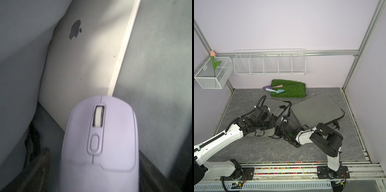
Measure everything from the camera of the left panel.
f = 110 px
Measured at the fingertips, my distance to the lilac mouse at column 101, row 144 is 0.03 metres.
